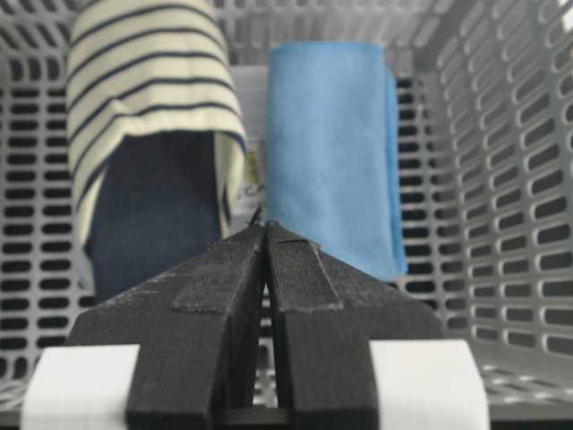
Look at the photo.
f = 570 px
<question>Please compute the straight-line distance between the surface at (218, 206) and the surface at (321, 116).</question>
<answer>8.6 centimetres</answer>
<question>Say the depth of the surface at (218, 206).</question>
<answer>36.3 centimetres</answer>
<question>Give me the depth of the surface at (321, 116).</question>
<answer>35.1 centimetres</answer>
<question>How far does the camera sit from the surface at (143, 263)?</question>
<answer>35.0 centimetres</answer>
